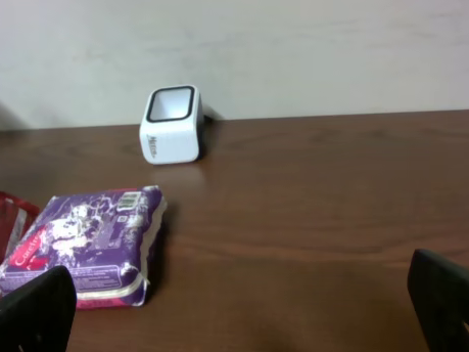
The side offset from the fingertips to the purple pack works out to 12.7cm to the left.
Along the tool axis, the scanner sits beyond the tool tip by 39.4cm.
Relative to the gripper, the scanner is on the left.
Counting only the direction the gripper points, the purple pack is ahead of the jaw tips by 16.2cm.
